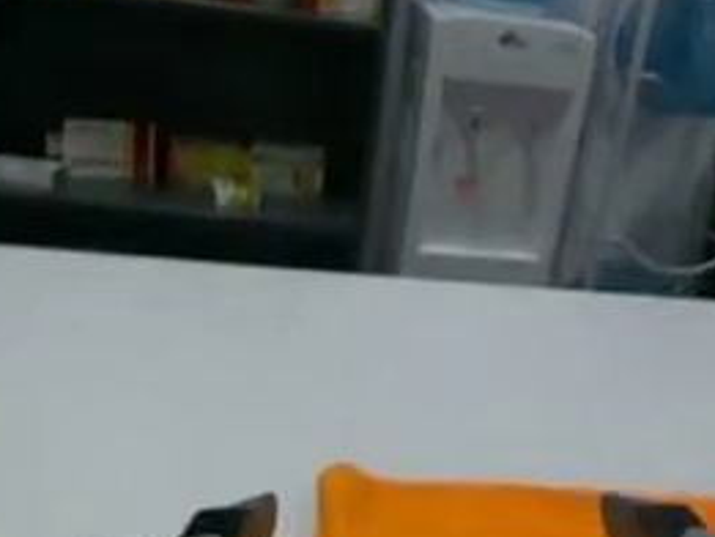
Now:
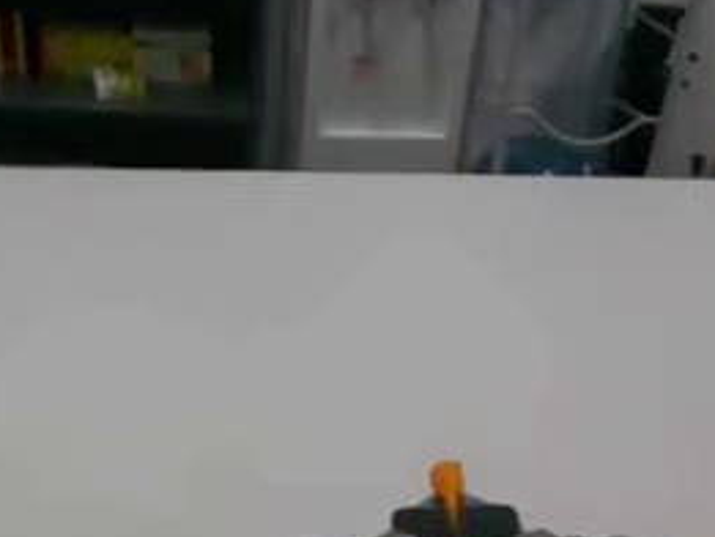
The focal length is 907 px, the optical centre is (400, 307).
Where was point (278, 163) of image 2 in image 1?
[379, 270]
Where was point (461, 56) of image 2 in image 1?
[559, 183]
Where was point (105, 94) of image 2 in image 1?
[223, 202]
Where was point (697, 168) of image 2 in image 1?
out of view
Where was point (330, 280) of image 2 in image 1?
[439, 374]
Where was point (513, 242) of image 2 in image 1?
[606, 352]
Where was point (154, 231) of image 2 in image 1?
[285, 322]
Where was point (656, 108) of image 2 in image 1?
out of view
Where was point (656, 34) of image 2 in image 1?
out of view
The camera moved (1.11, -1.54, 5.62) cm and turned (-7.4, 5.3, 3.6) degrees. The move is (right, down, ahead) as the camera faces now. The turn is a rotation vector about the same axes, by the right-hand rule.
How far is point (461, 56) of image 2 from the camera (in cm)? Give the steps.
Match in image 1: (559, 183)
Lens distortion: small
With the camera's turn undone = (559, 183) rotated by (7.4, -5.3, -3.6) degrees = (465, 56)
Disparity in x = 465 - 461 = 4 px, too small to triangulate
Estimated depth ≈ 157.3 cm
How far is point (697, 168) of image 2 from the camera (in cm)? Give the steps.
Match in image 1: out of view, so can't triangulate
Estimated depth ≈ 198.7 cm
